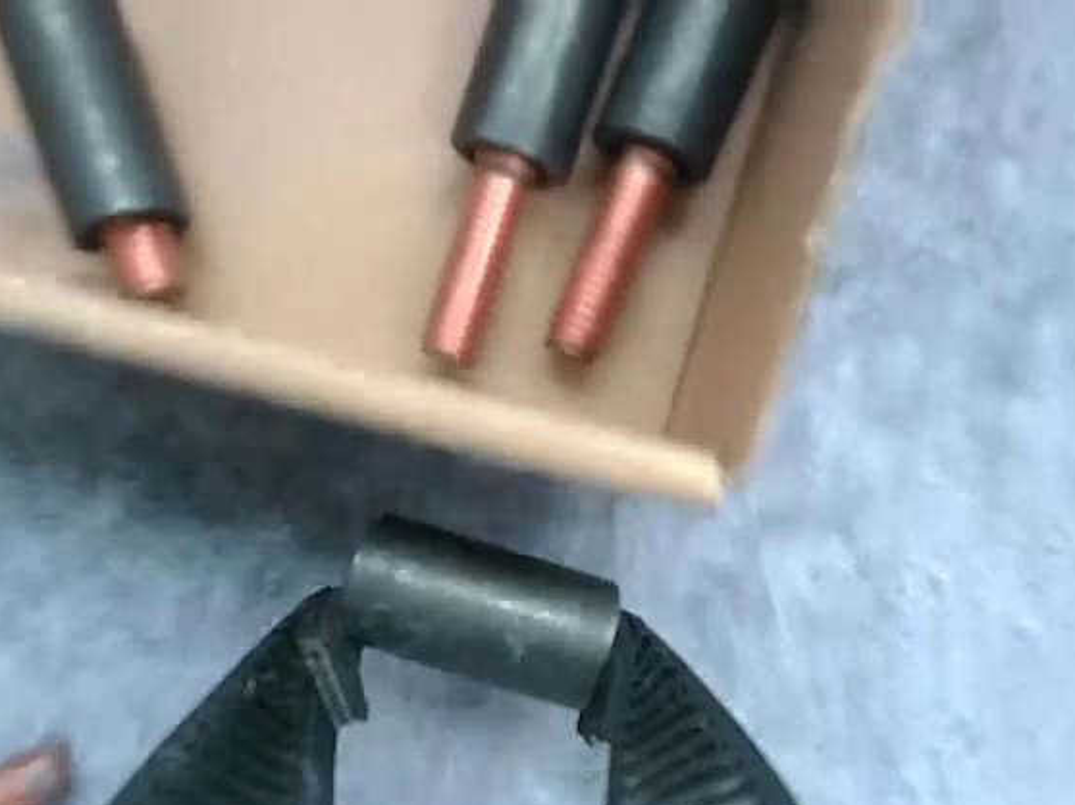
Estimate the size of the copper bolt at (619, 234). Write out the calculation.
True size ~ 3.1 cm
Endpoints: (570, 355), (655, 150)
Apparent size = sqrt((655 - 570)**2 + (355 - 150)**2) = 222 px
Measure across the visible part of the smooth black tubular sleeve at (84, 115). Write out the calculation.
True size ~ 1.6 cm
Endpoints: (36, 132), (147, 94)
Apparent size = sqrt((147 - 36)**2 + (132 - 94)**2) = 117 px
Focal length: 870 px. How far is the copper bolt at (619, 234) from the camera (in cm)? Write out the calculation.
Distance = focal length * true size / apparent size = 870 * 3.1 / 222 = 12.1 cm
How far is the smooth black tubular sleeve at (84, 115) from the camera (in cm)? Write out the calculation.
Distance = focal length * true size / apparent size = 870 * 1.6 / 117 = 11.9 cm
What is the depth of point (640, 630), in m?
0.117
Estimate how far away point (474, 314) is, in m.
0.127
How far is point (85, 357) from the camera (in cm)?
14.1
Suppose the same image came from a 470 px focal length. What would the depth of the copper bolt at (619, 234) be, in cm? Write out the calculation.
Distance = focal length * true size / apparent size = 470 * 3.1 / 222 = 6.6 cm
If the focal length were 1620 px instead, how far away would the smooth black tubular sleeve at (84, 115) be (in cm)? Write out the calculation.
Distance = focal length * true size / apparent size = 1620 * 1.6 / 117 = 22.2 cm
